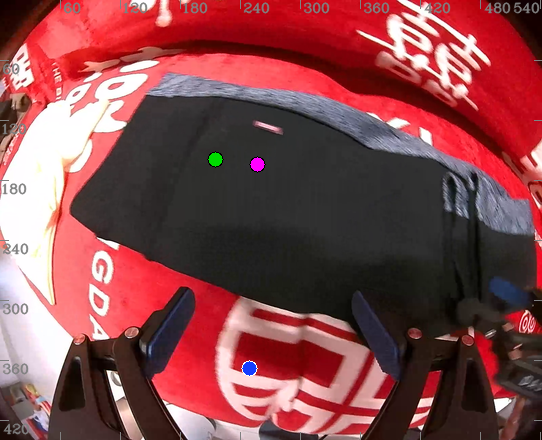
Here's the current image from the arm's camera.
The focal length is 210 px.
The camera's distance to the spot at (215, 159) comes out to 0.155 m.
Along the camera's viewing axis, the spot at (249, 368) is 0.148 m out.
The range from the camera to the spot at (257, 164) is 0.159 m.
